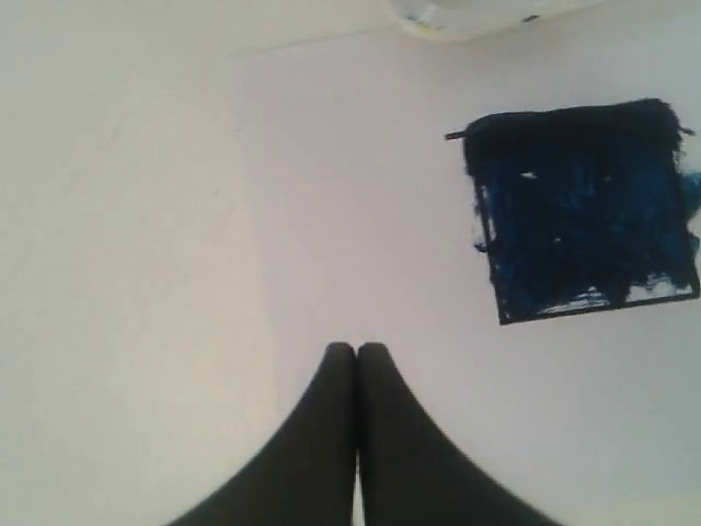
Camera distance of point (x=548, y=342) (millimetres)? Estimated at 229 mm.
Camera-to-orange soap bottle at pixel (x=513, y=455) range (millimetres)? I can't tell, because I don't see any orange soap bottle.
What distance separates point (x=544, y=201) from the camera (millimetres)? I'd estimate 235 mm.
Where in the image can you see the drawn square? (x=583, y=208)
